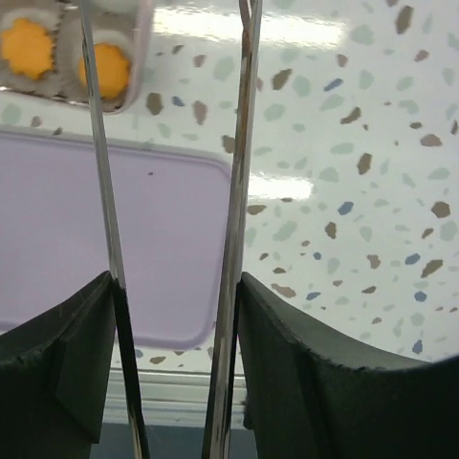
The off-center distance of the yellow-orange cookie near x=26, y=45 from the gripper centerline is 120 millimeters to the left.
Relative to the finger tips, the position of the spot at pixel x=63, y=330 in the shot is lower.
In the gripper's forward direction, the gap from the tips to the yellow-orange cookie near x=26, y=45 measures 220 millimeters.
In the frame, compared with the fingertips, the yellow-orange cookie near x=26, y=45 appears higher.
